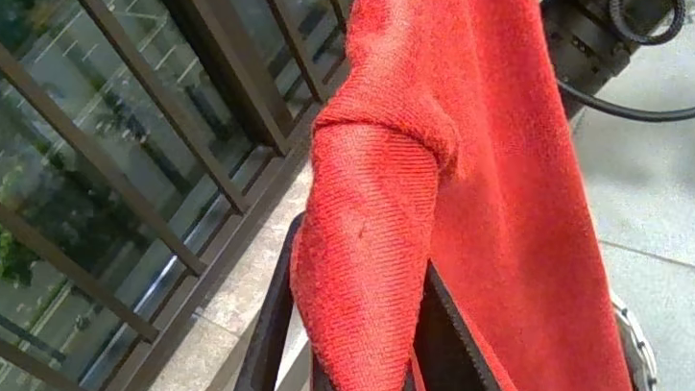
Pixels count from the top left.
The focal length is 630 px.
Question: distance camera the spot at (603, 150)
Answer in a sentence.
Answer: Looking through the camera, the spot at (603, 150) is about 129.7 cm away.

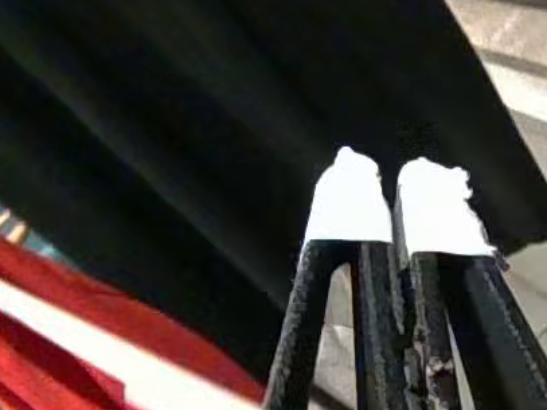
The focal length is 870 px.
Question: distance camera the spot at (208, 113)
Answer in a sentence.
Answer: Looking through the camera, the spot at (208, 113) is about 64.9 cm away.

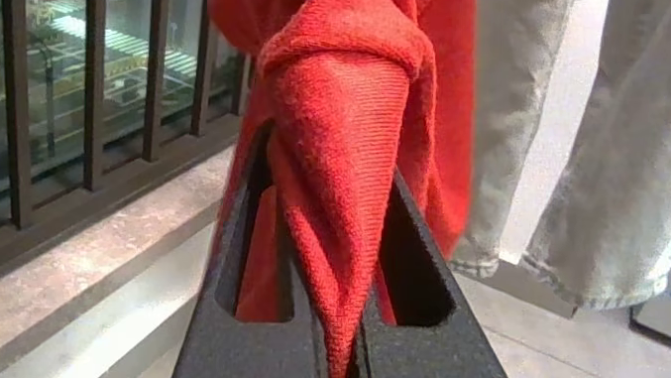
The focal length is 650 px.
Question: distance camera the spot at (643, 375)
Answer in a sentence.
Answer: Looking through the camera, the spot at (643, 375) is about 127.8 cm away.

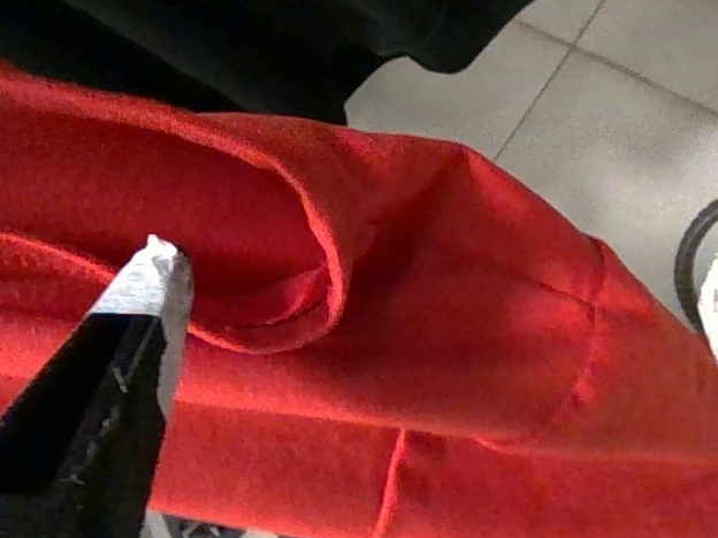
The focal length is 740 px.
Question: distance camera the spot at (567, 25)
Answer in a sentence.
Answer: Looking through the camera, the spot at (567, 25) is about 111.6 cm away.

